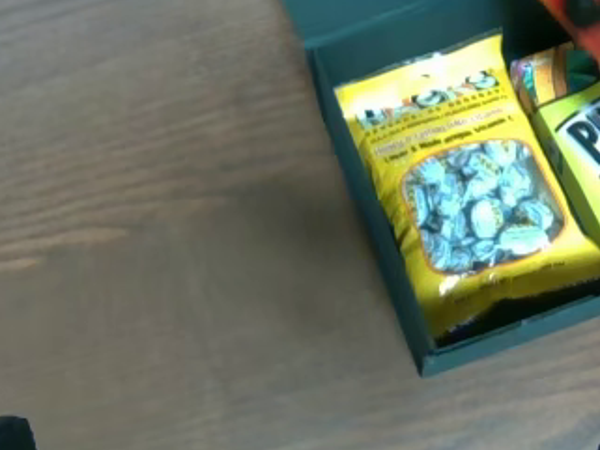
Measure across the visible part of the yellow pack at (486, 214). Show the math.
True size ≈ 15.7 cm
Endpoints: (424, 59), (520, 298)
Apparent size = sqrt((520 - 424)^2 + (298 - 59)^2) = 258 px
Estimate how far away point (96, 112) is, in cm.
44.0
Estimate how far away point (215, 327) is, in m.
0.38
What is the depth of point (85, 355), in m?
0.38
